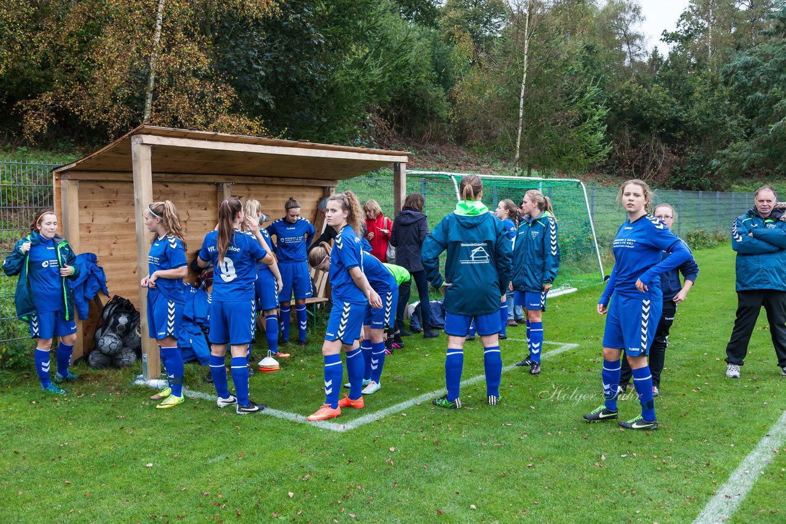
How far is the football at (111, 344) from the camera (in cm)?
721.1
